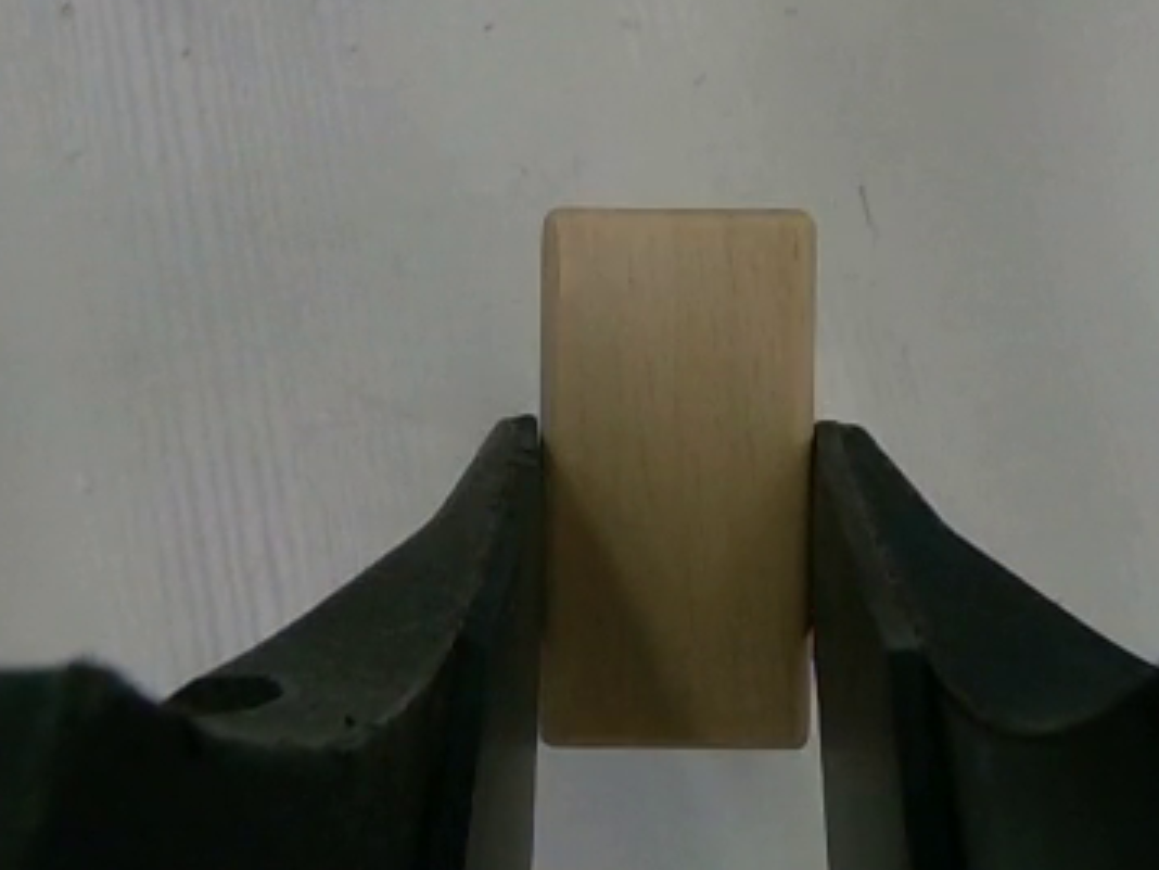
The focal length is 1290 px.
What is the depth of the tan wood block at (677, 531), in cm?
13.6
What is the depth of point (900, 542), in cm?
10.3
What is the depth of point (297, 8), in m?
0.280
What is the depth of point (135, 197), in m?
0.271
